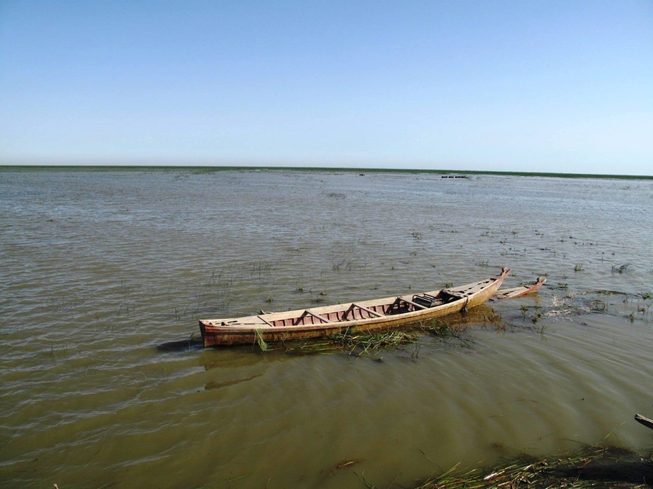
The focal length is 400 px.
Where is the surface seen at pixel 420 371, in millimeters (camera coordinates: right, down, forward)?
(1821, 2465, 7652)

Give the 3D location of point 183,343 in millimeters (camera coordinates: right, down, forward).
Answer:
(-2989, 2080, 8266)

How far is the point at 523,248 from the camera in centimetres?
1878

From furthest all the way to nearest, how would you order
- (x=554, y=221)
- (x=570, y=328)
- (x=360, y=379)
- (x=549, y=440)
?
(x=554, y=221) > (x=570, y=328) > (x=360, y=379) > (x=549, y=440)

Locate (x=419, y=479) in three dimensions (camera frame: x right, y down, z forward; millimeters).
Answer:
(1172, 2974, 4996)

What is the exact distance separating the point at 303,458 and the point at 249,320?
3.67 metres

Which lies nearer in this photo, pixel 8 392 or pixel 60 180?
pixel 8 392

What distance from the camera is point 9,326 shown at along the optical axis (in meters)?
8.62

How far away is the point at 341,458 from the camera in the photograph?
5.34m

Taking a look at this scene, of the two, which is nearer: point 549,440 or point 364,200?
point 549,440

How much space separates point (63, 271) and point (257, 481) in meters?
10.7

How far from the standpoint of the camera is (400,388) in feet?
23.2

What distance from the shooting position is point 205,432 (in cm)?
576

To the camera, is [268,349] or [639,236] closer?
[268,349]

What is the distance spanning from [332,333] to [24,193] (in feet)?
129

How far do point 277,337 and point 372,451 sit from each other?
10.9 feet

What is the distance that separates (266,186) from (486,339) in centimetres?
4932

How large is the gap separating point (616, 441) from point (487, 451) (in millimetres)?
1959

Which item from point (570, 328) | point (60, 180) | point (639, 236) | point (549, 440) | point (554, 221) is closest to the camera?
point (549, 440)

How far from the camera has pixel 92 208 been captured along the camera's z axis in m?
26.3

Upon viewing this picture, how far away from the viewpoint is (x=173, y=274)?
12656 mm

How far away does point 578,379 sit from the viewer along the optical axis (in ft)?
24.4

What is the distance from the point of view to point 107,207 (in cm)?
2739
